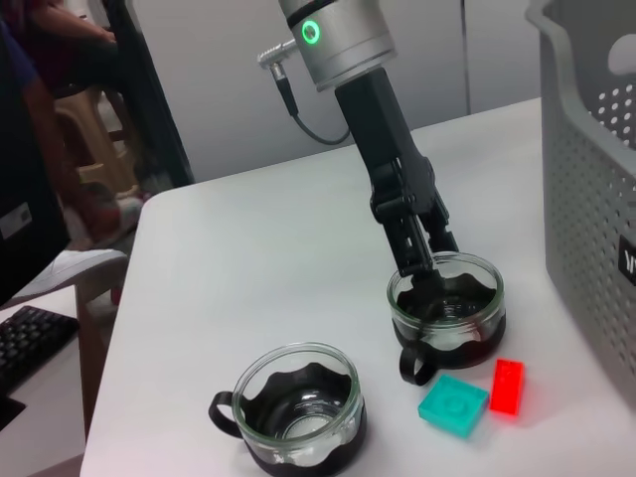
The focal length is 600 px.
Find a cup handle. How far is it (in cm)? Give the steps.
Position in the image: (413, 353)
Endpoints: (401, 375), (426, 357)
Size in the image = √((426 − 401)² + (375 − 357)²) = 31 px
True size ≈ 2.0 cm
Depth = focal length × true size ÷ size in the image = 600 × 2.0 ÷ 31 = 38.7 cm
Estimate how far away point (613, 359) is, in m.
0.349
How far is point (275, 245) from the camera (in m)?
0.561
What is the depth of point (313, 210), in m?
0.601
